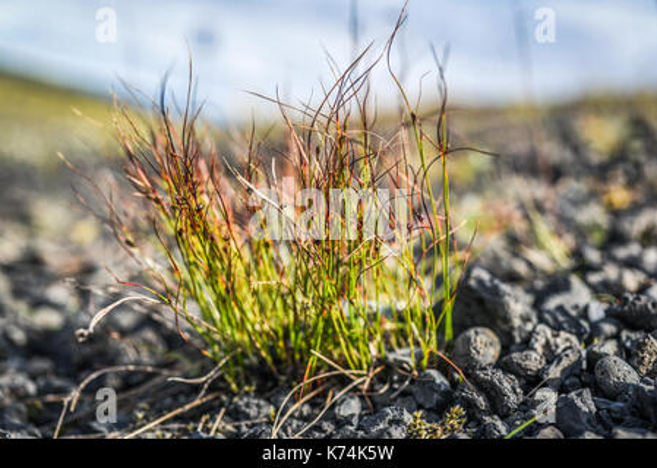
- What's the range from the camera to the lava rock at (493,307)? Report lengths in cm.
- About 28.9cm.
- Before I go further, how long is the lava rock at (493,307)? Report lengths in cm.
- About 3.8cm.
